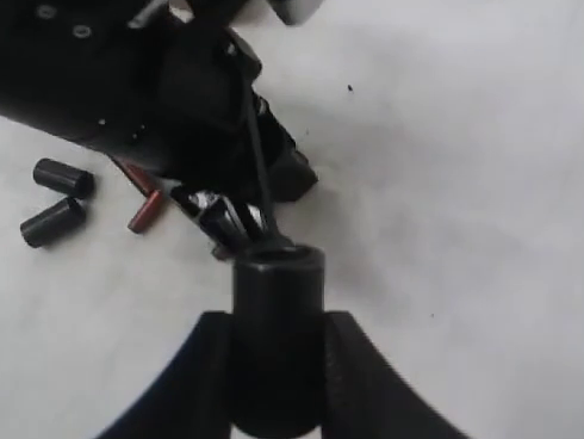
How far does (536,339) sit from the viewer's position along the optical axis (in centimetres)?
28.3

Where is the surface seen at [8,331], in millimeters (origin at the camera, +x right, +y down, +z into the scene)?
(-169, 66, 350)

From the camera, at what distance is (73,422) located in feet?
1.061

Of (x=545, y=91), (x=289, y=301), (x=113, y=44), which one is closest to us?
(x=289, y=301)

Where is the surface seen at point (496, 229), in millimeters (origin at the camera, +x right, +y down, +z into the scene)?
(104, 5, 302)

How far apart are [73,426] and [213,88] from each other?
0.692 ft

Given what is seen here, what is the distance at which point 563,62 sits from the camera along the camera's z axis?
1.048ft

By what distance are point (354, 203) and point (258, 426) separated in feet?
0.732

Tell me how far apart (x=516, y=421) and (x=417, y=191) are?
120 millimetres

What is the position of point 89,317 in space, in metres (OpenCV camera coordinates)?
(-0.117, 0.057, 0.341)

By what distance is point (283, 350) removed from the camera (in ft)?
0.358

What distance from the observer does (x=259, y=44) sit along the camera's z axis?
0.370 m

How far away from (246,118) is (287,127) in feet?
0.362

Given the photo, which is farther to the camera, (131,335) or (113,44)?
(131,335)

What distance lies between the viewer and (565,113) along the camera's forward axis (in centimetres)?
31.1

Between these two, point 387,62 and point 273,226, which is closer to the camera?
point 273,226

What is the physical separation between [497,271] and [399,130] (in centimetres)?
9.3

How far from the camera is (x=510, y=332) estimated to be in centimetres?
28.7

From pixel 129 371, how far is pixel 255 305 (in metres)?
0.241

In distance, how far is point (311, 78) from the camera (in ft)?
1.161

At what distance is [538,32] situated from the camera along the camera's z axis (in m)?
0.327

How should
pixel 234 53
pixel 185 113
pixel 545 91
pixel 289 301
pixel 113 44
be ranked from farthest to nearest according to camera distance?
pixel 545 91 → pixel 234 53 → pixel 185 113 → pixel 113 44 → pixel 289 301

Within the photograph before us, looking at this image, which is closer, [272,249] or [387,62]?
[272,249]
